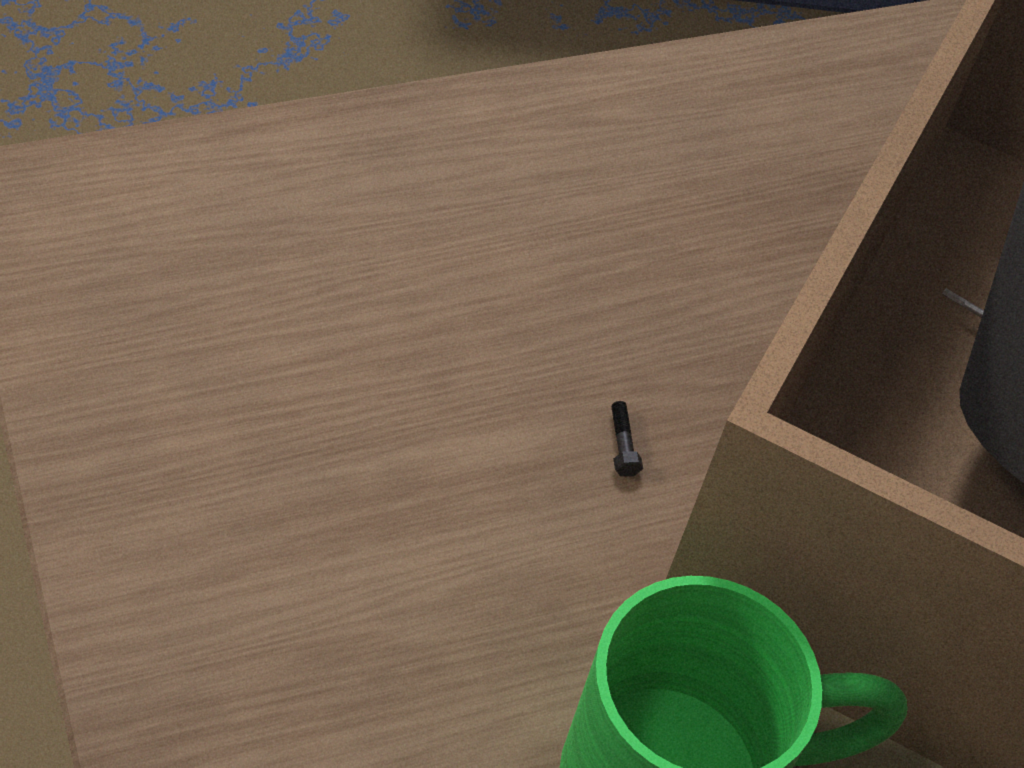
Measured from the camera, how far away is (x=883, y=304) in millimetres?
694

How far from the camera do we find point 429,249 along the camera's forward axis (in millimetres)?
687

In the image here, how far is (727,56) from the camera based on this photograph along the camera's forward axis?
77.6 centimetres

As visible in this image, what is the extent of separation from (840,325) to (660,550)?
133mm

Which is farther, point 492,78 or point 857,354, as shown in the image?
point 492,78

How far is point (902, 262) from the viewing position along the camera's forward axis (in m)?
0.709

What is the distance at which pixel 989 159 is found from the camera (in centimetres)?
75.1

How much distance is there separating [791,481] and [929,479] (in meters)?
0.155

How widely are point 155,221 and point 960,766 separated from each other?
366mm

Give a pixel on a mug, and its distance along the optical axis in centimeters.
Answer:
[717, 687], 56.6 centimeters

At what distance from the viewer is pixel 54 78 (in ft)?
6.394

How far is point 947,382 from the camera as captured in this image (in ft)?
2.210

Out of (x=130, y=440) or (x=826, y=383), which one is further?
(x=826, y=383)

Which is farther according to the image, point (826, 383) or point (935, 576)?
point (826, 383)

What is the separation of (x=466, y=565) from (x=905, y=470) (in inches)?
6.82

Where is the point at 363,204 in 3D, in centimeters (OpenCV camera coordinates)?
(-6.1, -7.3, 69.7)

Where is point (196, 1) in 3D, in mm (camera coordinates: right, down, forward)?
(-379, -459, 2051)

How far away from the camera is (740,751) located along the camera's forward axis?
0.568 m
